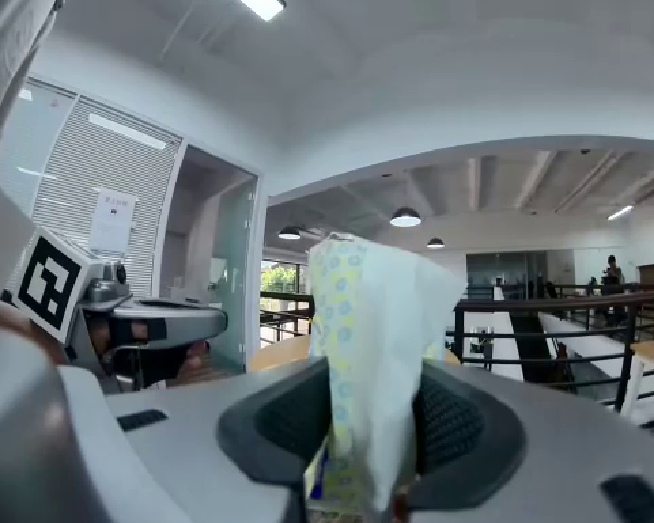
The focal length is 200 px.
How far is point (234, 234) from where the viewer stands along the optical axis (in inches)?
90.13

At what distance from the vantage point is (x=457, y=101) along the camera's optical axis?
1.127m

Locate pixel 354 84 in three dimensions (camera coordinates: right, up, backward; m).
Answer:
(0.208, 1.924, -1.800)

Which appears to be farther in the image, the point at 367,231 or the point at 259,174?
the point at 367,231

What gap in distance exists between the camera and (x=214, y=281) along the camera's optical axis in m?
2.521

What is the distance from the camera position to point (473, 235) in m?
4.622

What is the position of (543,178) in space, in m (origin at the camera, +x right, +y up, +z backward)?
(4.208, 1.699, -2.491)

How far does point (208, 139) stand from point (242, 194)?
701mm

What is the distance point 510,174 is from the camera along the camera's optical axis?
2897 mm

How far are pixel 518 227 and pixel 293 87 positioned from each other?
231.38 inches

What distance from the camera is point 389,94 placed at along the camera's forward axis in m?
1.523

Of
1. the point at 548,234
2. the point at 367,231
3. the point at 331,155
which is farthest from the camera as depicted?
the point at 367,231

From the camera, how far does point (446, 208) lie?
478.7 centimetres

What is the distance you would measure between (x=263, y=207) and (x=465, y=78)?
2317mm

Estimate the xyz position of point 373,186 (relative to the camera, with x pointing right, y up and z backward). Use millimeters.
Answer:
(959, 1624, -4173)

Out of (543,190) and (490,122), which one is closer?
(490,122)

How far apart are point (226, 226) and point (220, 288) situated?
740 millimetres

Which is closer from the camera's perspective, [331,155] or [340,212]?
[331,155]

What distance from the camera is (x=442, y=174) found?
348.1 centimetres

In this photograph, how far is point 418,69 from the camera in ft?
4.456

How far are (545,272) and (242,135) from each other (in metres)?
6.870

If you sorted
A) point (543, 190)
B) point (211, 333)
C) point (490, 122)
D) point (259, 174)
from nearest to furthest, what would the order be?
1. point (211, 333)
2. point (490, 122)
3. point (259, 174)
4. point (543, 190)

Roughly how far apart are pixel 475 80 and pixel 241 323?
3109mm
